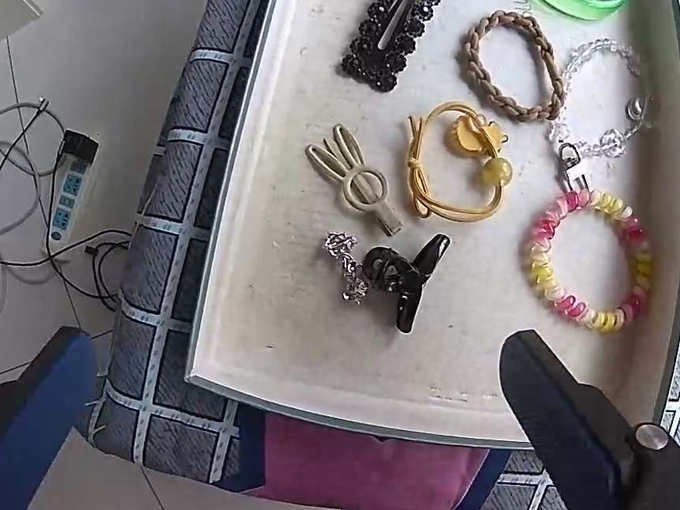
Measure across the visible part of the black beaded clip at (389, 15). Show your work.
Physical size ~ 2.9 cm
Edge pixels: (369, 5), (423, 33)
Size in the image = sqrt((423 - 369)**2 + (33 - 5)**2) = 61 px
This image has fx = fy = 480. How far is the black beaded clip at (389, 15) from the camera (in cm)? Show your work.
Distance from the camera = focal length * physical size / size in the image = 480 * 2.9 / 61 = 22.8 cm
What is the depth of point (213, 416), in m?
0.205
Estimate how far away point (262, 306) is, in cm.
21.2
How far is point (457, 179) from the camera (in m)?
0.212
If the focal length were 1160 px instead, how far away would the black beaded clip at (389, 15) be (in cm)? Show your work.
Distance from the camera = focal length * physical size / size in the image = 1160 * 2.9 / 61 = 55.1 cm
